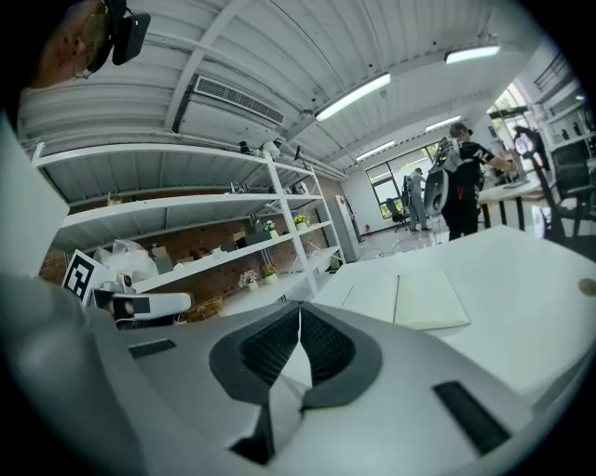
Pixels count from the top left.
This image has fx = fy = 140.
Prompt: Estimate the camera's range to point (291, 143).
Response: around 2.78 m

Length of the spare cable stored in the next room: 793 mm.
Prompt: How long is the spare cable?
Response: The spare cable is 793 mm long.

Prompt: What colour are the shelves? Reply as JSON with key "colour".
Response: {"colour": "white"}

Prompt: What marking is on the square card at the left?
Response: It has a black-and-white blocky marker pattern.

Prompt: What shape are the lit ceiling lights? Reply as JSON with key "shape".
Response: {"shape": "long rectangle"}

